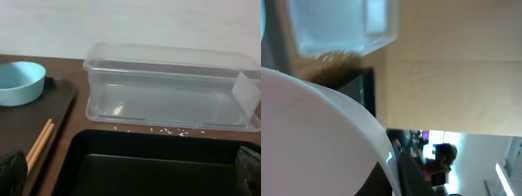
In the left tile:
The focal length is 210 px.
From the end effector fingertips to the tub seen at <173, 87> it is 11.5 inches.
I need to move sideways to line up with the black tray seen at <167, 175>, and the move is 2.2 inches to the right.
